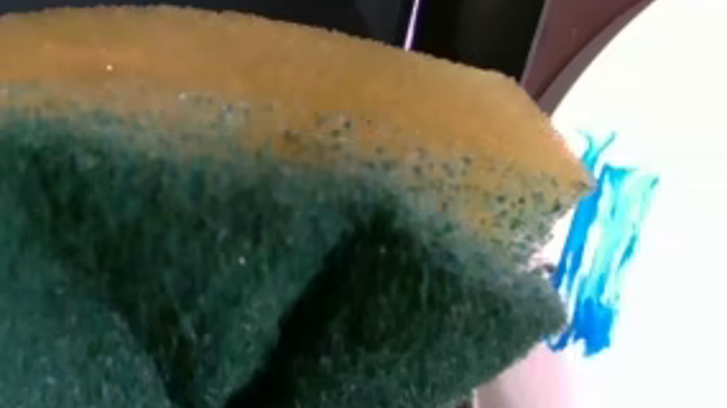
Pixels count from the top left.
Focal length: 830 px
distance from the surface at column 39, row 353 to the surface at column 26, row 128, in m? Use a full sentence.

The segment joining the surface at column 39, row 353 and the surface at column 26, row 128 has a length of 0.020 m.

how far away is the surface at column 235, row 261 from the camera in this shot
Answer in m. Use a full sentence.

The z-distance from the camera to the surface at column 235, row 261 is 0.070 m.

Distance between the surface at column 258, row 54 and the surface at column 215, row 110 please
Answer in m. Reply in plain English.

Straight-line distance, the surface at column 258, row 54 to the surface at column 215, row 110: 0.010 m.

Any idea how far the surface at column 235, row 261 is from the surface at column 21, row 312, in m? Use a full sentence.

Measured in 3D, the distance from the surface at column 235, row 261 to the surface at column 21, row 312 is 0.019 m.

Find the distance between the surface at column 21, row 312 and the camera. Answer in m. Use a full sentence.

The surface at column 21, row 312 lies at roughly 0.066 m from the camera.

The surface at column 154, row 325: less than 0.035 m from camera? Write 1 for yes and 0 for no.

0

What's the camera's distance to the surface at column 39, row 353, in m? Use a full sentence.

The estimated depth of the surface at column 39, row 353 from the camera is 0.068 m.

From where this photo was taken, how far away is the surface at column 215, row 110, in m? Use a full sentence.

The depth of the surface at column 215, row 110 is 0.067 m.

